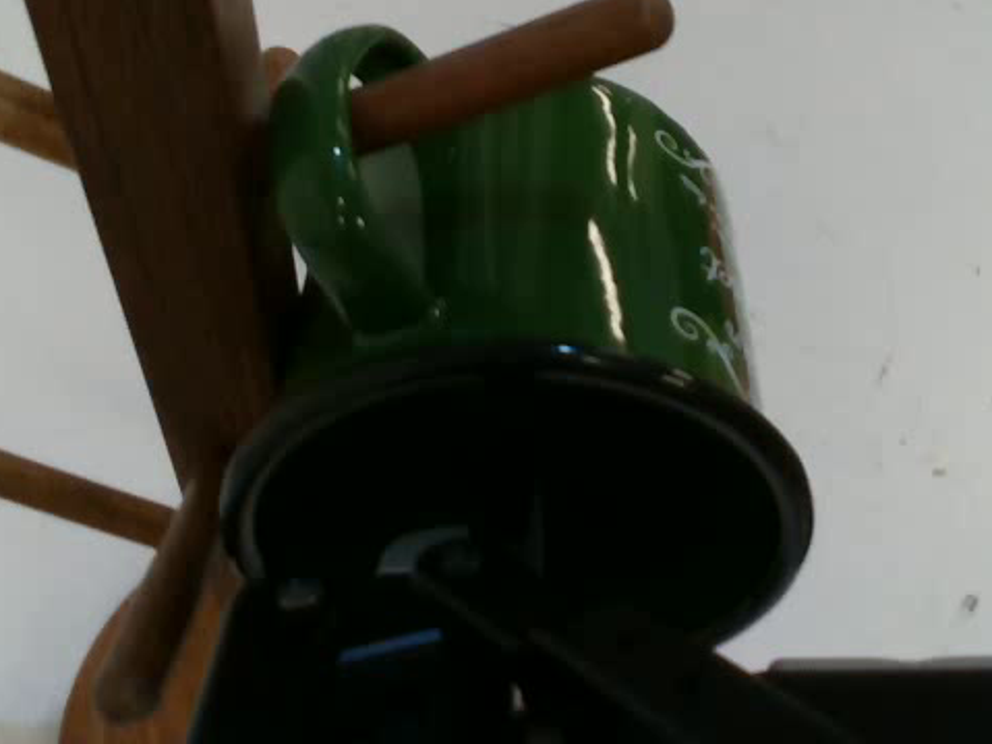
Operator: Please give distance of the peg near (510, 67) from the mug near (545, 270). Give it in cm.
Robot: 3.2 cm
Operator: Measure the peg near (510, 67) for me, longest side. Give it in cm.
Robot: 4.5 cm
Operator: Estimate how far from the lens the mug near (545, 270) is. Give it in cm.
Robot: 17.8 cm
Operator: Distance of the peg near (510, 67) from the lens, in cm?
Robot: 16.0 cm
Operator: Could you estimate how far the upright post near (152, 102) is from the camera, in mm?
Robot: 156 mm
